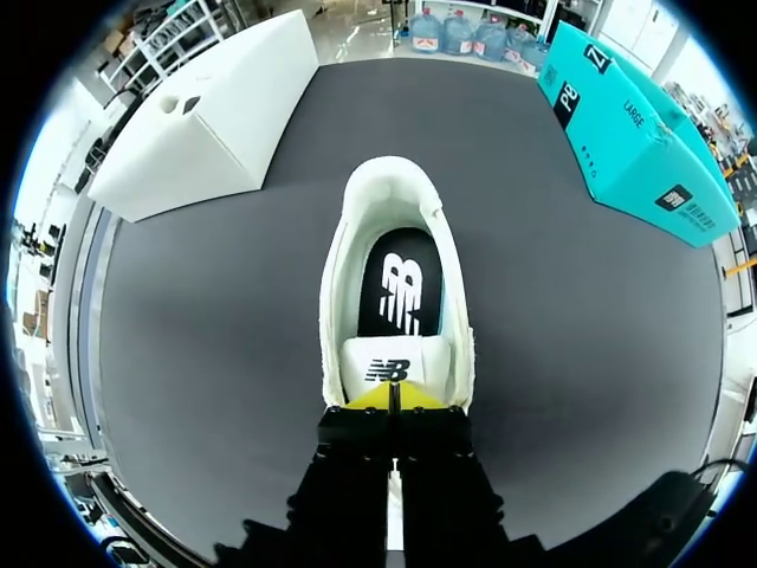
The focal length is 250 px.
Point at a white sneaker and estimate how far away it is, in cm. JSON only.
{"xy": [393, 292], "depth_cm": 17.1}
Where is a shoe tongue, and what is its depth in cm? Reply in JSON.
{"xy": [416, 360], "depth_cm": 11.3}
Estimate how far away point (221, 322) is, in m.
0.22
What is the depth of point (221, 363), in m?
0.21
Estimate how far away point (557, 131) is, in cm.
25.0
